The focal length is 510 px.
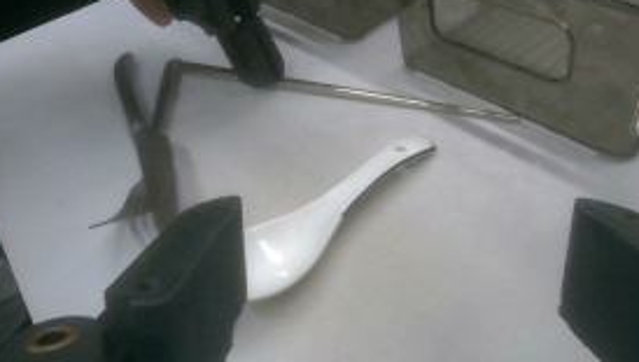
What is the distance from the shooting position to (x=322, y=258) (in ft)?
0.753

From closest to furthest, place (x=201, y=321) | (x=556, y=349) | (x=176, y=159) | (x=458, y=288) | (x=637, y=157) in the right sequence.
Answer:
(x=201, y=321) < (x=556, y=349) < (x=458, y=288) < (x=637, y=157) < (x=176, y=159)

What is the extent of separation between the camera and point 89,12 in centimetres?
49.0

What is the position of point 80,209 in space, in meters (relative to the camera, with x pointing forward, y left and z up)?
(0.293, 0.133, -0.016)

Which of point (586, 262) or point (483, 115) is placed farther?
point (483, 115)

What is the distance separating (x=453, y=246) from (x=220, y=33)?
0.189 meters

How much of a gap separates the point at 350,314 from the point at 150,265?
5.63 inches

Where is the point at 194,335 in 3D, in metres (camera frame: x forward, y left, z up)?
(0.073, 0.018, -0.022)

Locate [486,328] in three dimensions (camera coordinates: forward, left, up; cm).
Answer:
(18.7, -6.4, -5.6)

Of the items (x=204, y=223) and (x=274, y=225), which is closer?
(x=204, y=223)

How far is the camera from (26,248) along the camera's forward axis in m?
0.279

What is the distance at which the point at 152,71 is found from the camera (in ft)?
1.269

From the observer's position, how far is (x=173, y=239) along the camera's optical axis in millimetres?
82

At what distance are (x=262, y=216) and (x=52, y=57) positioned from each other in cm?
29.0

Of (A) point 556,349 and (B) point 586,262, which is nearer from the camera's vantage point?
(B) point 586,262

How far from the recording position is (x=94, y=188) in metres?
0.304

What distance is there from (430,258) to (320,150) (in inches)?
3.77

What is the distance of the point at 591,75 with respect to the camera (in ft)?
0.694

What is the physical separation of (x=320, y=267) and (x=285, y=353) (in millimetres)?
42

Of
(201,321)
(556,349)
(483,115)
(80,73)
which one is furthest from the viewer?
(80,73)

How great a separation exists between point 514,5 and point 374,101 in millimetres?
102

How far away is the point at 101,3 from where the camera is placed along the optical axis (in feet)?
1.638

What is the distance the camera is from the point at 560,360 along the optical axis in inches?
6.77
